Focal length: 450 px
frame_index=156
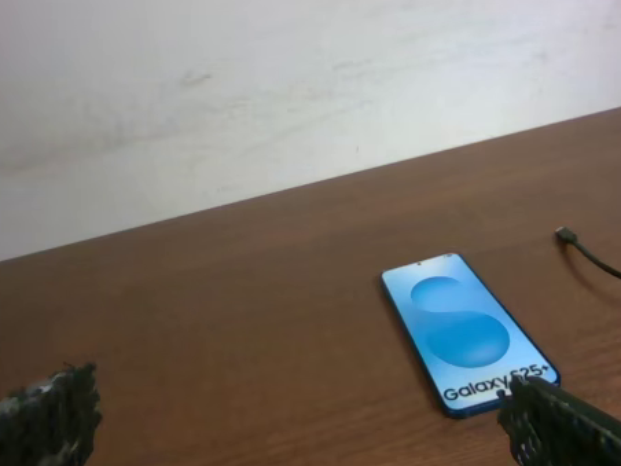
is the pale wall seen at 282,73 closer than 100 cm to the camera Yes
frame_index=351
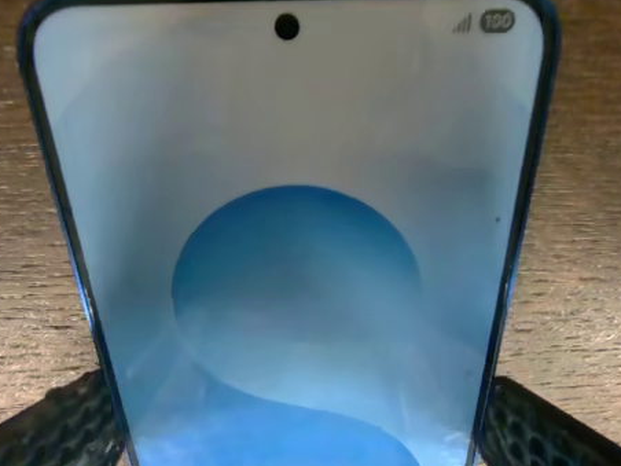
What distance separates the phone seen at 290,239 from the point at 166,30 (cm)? 3.5
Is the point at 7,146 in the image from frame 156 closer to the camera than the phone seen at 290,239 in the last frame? No
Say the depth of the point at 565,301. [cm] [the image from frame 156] 33.6
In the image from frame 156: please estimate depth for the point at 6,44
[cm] 50.5
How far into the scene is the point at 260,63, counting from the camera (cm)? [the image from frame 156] 55.1
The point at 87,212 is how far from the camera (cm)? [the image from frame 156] 61.0
